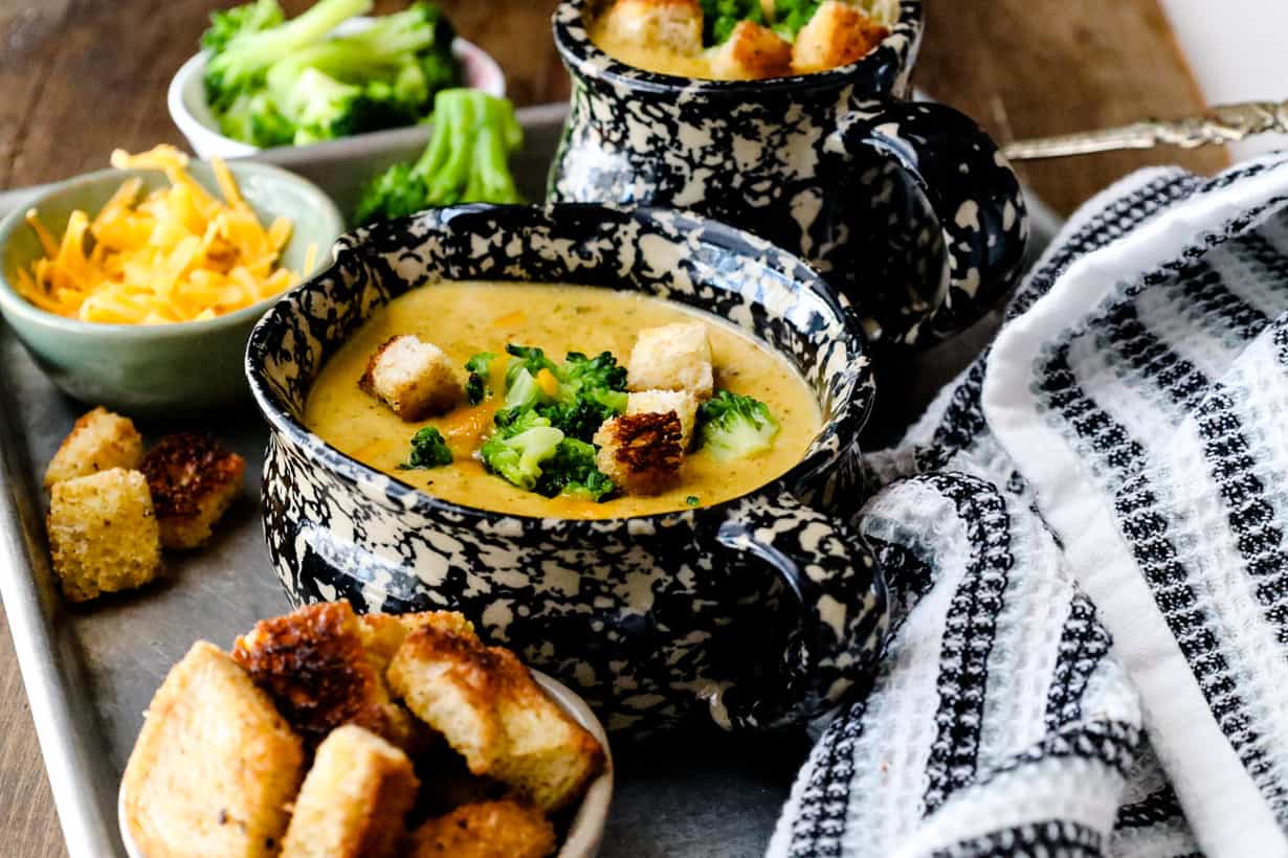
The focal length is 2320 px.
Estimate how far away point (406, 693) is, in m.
0.43
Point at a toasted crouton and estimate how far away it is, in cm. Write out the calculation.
Position in the image: (494, 714)
Endpoints: (402, 645), (582, 786)
Size in the image = √((582 - 402)² + (786 - 645)²) = 229 px
True size ≈ 4.2 cm
Depth = focal length × true size / size in the image = 2320 × 4.2 / 229 = 42.6 cm
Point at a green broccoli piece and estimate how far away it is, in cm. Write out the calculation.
Position in the image: (451, 161)
Endpoints: (358, 224), (514, 116)
Size in the image = √((514 - 358)² + (224 - 116)²) = 190 px
True size ≈ 5.3 cm
Depth = focal length × true size / size in the image = 2320 × 5.3 / 190 = 64.7 cm
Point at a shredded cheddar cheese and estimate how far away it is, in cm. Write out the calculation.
Position in the image: (160, 251)
Endpoints: (18, 274), (314, 246)
Size in the image = √((314 - 18)² + (274 - 246)²) = 297 px
True size ≈ 7.7 cm
Depth = focal length × true size / size in the image = 2320 × 7.7 / 297 = 60.1 cm
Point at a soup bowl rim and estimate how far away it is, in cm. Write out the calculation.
Position in the image: (430, 502)
Endpoints: (256, 393), (868, 363)
Size in the image = √((868 - 256)² + (393 - 363)²) = 613 px
True size ≈ 12.3 cm
Depth = focal length × true size / size in the image = 2320 × 12.3 / 613 = 46.6 cm
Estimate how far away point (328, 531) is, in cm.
47.3
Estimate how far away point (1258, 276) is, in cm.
52.8
